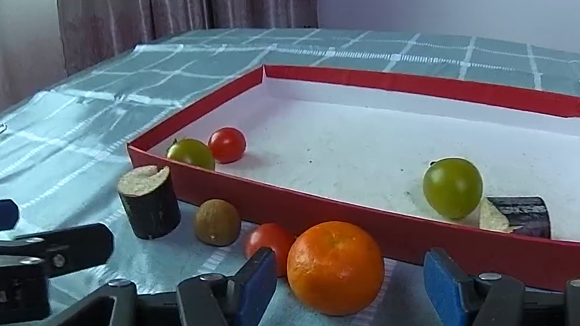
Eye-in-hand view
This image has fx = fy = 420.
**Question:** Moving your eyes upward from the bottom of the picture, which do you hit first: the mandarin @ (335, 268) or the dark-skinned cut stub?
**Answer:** the mandarin

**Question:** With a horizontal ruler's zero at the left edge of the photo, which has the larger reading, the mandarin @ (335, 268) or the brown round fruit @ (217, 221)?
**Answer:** the mandarin

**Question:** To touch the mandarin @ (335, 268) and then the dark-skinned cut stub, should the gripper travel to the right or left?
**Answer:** left

